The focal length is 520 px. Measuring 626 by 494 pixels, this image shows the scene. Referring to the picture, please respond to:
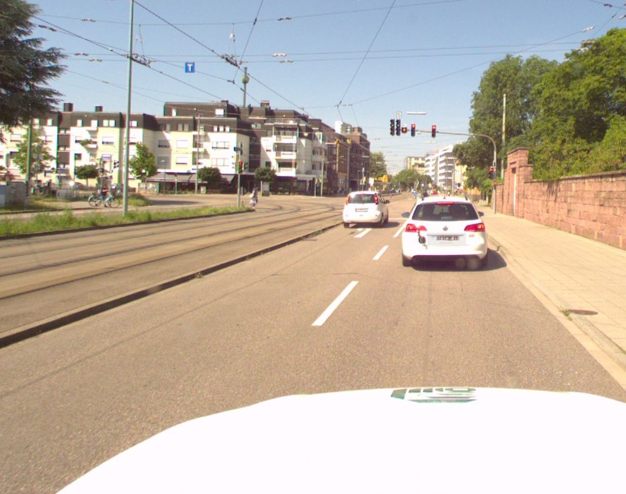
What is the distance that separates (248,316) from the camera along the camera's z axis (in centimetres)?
704

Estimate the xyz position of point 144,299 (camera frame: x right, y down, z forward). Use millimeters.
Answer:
(-2342, 715, 8545)

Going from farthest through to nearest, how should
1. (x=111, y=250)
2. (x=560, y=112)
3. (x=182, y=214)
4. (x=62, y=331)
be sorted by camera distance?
(x=560, y=112) > (x=182, y=214) > (x=111, y=250) > (x=62, y=331)

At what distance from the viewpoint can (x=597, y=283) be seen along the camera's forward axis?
776 cm

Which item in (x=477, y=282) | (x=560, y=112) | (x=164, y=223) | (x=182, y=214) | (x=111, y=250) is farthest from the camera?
(x=560, y=112)

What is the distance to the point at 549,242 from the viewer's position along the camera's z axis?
535 inches

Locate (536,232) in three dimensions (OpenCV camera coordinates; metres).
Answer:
(7.76, -0.44, 16.89)

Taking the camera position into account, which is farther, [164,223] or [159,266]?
[164,223]

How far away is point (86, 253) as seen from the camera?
43.5 ft

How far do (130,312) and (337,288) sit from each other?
114 inches

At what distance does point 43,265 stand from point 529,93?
132ft

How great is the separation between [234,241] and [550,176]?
11304 mm

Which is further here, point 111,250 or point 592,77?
point 592,77

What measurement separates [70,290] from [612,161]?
15.8 meters

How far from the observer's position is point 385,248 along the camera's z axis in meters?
14.3

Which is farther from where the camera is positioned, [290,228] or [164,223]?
[164,223]

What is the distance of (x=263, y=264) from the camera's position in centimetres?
1216

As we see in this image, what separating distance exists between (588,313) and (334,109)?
21.8 m

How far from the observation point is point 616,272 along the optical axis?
861cm

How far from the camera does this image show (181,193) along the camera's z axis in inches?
3365

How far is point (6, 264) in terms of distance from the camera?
11.6m

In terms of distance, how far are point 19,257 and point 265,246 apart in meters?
5.29

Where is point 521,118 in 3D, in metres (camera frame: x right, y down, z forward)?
(19.19, -11.55, 44.25)
